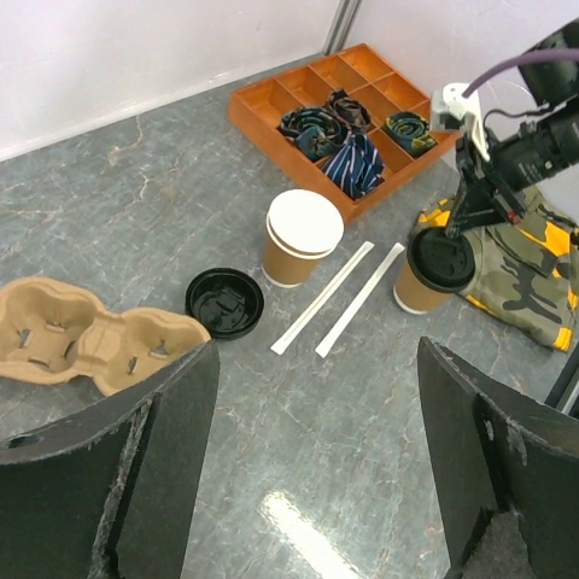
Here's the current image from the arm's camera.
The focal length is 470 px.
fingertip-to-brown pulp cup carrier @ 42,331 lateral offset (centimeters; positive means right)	-29
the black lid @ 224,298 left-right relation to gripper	left
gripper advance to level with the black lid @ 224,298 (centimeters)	27
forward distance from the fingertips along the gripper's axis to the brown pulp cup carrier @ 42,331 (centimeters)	20
